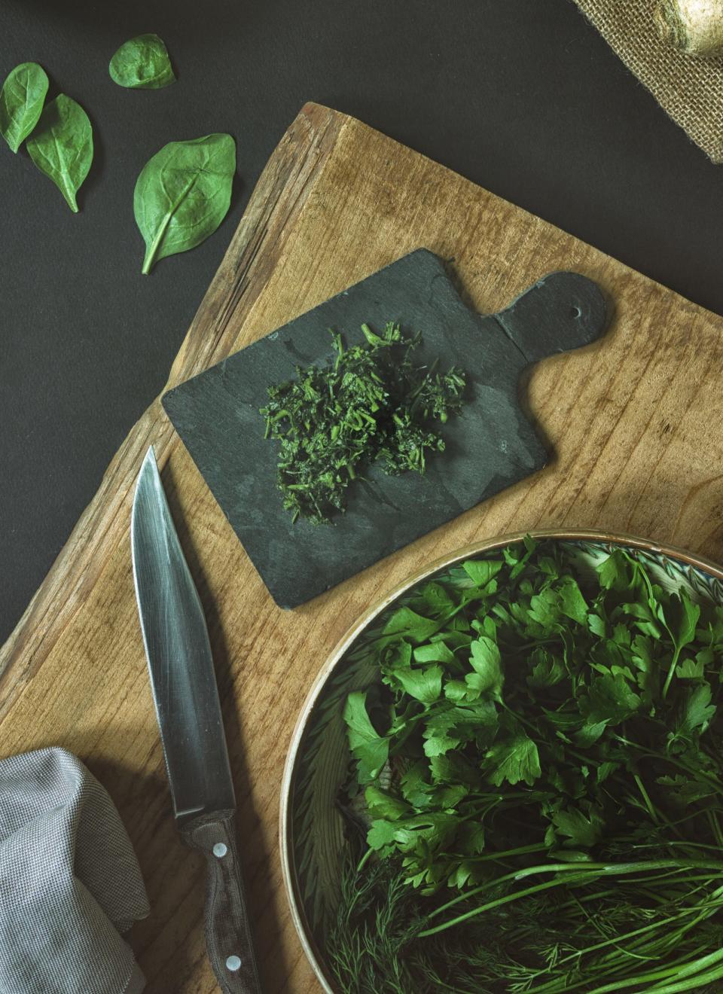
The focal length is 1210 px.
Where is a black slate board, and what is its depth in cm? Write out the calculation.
Position in the image: (381, 496)
Opposite edges: (223, 508), (599, 294)
Span in pixels = √((599 − 223)² + (508 − 294)²) = 433 px
Physical span ≈ 21.1 cm
Distance from the camera = focal length × physical span / span in pixels = 1210 × 21.1 / 433 = 59.0 cm
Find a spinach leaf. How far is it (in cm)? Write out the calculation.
Position in the image: (183, 195)
Opposite edges: (141, 272), (220, 134)
Span in pixels = √((220 − 141)² + (272 − 134)²) = 159 px
Physical span ≈ 8.3 cm
Distance from the camera = focal length × physical span / span in pixels = 1210 × 8.3 / 159 = 63.2 cm
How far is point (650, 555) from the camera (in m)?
0.529
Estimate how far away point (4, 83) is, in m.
0.641
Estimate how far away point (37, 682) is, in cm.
58.7
